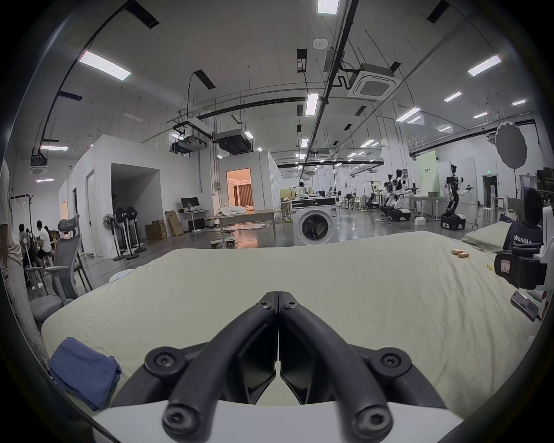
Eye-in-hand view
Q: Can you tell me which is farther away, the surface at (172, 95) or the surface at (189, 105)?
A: surface at (189, 105)
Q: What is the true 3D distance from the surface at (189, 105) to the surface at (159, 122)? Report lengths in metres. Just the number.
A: 1.86
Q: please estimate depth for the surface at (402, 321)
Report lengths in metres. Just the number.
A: 0.28
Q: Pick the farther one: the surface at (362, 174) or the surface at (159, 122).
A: surface at (362, 174)
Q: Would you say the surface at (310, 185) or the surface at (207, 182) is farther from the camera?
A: surface at (310, 185)
